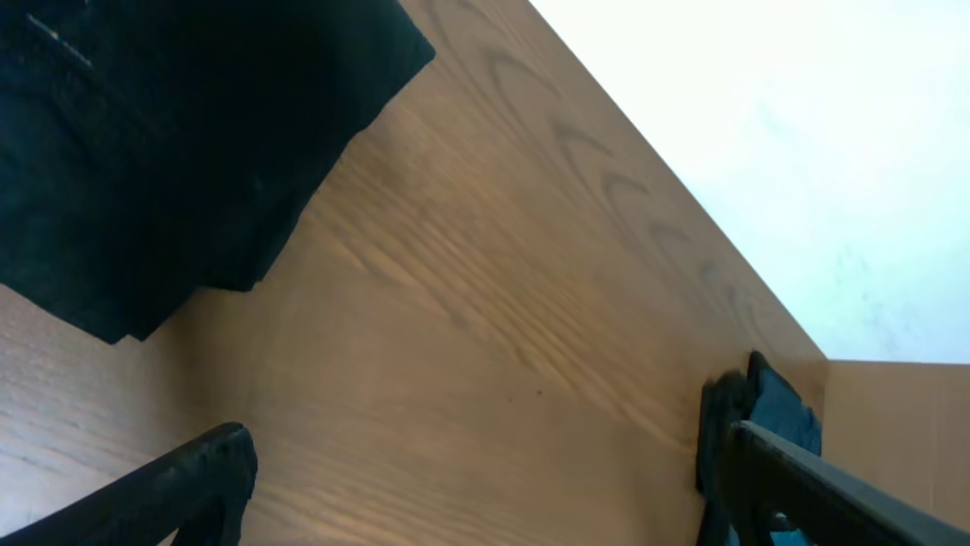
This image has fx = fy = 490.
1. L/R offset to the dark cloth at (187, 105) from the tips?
Something like 0.148 metres to the left.
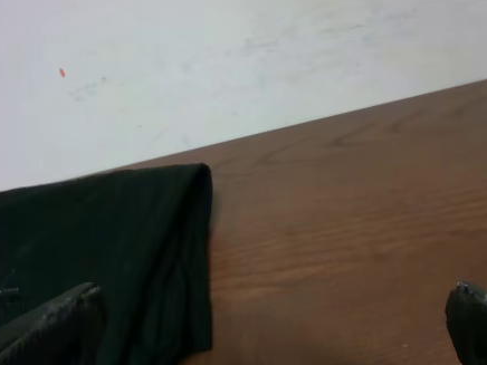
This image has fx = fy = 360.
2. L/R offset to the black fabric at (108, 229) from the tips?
Something like 0.142 metres to the left.
